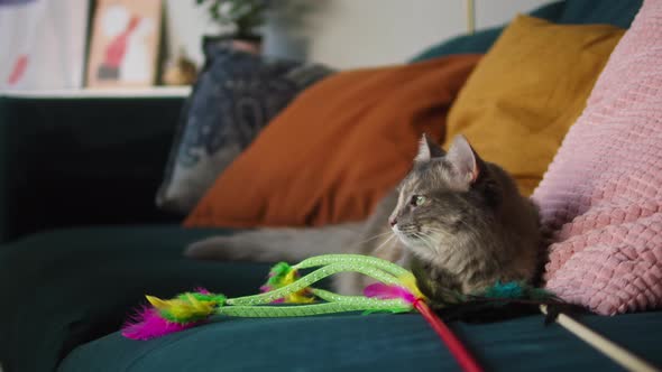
* **camera depth of the point at <630, 212>:** 1.17 meters.
* **the mustard yellow pillow seen at <531, 92> depth from viewpoint:** 1.54 meters.
* **farther object (the gray tabby cat | the dark blue patterned pillow seen at <228, 117>):** The dark blue patterned pillow.
* **the orange throw pillow seen at <334, 147> depth (from camera):** 1.89 meters.
* **the point at <596, 200> distance to camera:** 1.22 meters.
* **the point at <453, 306> depth (from camera):** 1.11 meters.
* **the point at <551, 99> depth:** 1.52 meters.
